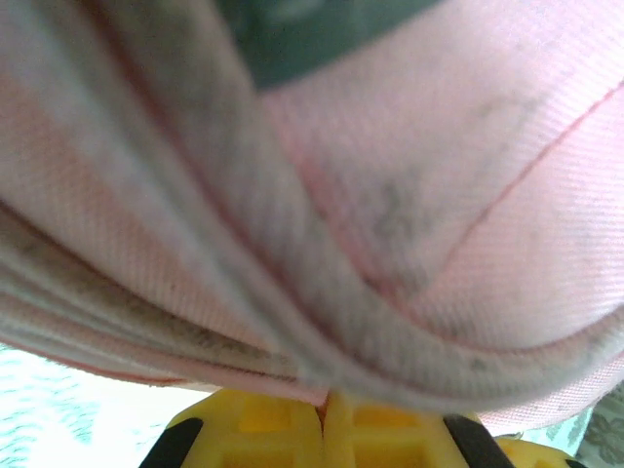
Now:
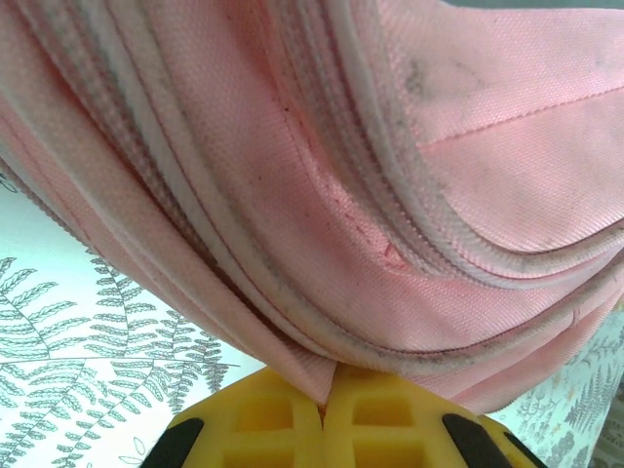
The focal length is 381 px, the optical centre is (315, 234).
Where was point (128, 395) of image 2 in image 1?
out of view
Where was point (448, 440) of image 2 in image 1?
on the gripper
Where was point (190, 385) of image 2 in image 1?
[35, 442]
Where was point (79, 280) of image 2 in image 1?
out of view
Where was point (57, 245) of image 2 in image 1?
out of view
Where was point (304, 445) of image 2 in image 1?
on the gripper
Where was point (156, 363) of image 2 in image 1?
out of view
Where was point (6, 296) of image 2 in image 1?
out of view
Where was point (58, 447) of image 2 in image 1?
out of view
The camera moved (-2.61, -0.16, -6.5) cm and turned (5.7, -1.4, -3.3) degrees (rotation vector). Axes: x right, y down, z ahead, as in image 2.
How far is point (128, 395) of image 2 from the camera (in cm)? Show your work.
In image 1: out of view, so can't triangulate
Estimated depth ≈ 15.5 cm
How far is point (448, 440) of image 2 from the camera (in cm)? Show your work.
In image 1: it moves with the camera, so can't triangulate
Estimated depth ≈ 5.7 cm
